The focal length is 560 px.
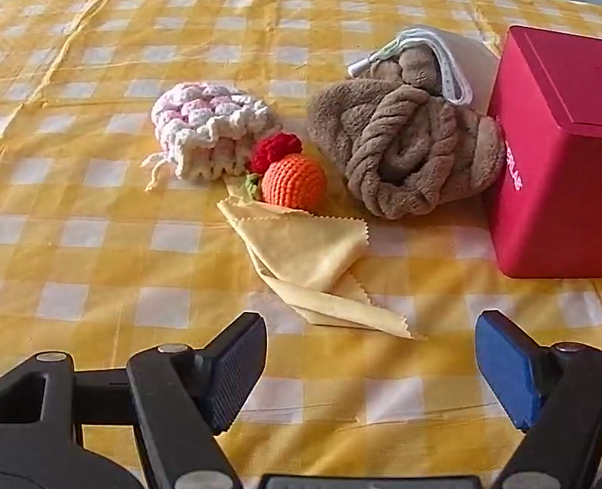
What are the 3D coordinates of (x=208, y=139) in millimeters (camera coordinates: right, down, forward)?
(-61, -68, 358)

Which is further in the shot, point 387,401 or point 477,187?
point 477,187

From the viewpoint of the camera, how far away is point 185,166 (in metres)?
0.36

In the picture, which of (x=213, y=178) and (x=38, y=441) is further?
(x=213, y=178)

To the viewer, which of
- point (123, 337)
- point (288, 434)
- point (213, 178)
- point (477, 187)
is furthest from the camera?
point (213, 178)

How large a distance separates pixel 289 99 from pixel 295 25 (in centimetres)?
12.9

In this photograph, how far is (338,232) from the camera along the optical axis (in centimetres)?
33.6

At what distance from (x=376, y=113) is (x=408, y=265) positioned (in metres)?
0.10

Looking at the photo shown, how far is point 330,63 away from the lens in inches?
18.93

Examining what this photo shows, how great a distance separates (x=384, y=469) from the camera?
253 mm

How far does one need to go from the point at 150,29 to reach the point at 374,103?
0.960 ft

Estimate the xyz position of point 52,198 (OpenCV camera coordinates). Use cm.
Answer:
(-17.6, -2.8, 36.5)

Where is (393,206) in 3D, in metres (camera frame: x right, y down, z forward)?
(0.055, -0.023, 0.331)

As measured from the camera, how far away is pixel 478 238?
34.9cm

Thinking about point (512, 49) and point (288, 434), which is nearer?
point (288, 434)

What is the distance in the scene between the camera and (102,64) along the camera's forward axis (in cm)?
47.8

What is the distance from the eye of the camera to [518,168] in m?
0.30

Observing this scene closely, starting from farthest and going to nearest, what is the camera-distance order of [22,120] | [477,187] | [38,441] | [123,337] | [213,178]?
[22,120] → [213,178] → [477,187] → [123,337] → [38,441]

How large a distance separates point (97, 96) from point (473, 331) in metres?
0.35

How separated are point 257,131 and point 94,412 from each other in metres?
0.30

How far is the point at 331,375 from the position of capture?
0.939 feet

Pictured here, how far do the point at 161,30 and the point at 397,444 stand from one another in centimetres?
44.4

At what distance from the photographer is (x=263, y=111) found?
37.1 cm
